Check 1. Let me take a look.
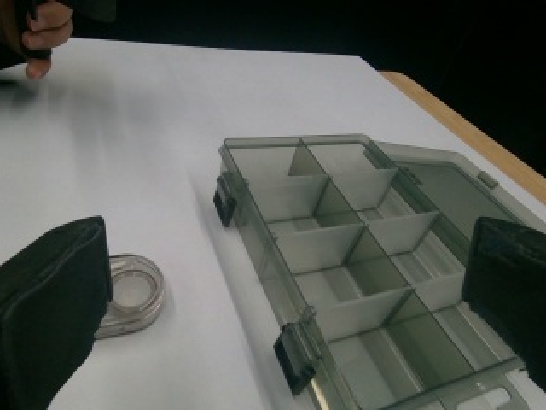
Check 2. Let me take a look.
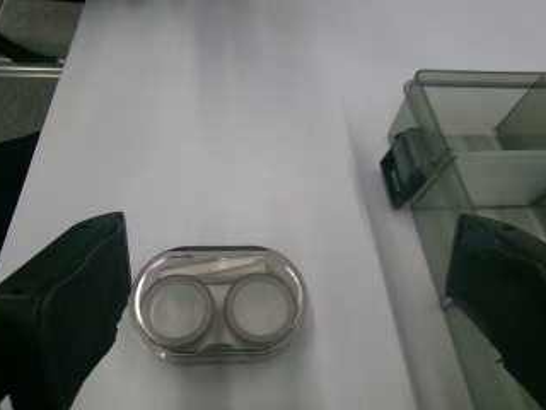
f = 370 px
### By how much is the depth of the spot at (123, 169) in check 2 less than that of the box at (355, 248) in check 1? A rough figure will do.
0.06 m

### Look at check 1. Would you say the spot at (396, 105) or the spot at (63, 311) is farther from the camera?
the spot at (396, 105)

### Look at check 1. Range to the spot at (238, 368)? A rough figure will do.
about 0.19 m

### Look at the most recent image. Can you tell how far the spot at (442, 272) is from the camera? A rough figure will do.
about 0.16 m

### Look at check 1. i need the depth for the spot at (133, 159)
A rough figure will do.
about 0.30 m

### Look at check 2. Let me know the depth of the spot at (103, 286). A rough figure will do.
about 0.08 m

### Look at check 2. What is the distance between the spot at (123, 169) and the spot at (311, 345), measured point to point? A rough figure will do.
about 0.12 m

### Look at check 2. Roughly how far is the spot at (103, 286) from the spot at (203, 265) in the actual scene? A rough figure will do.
about 0.07 m

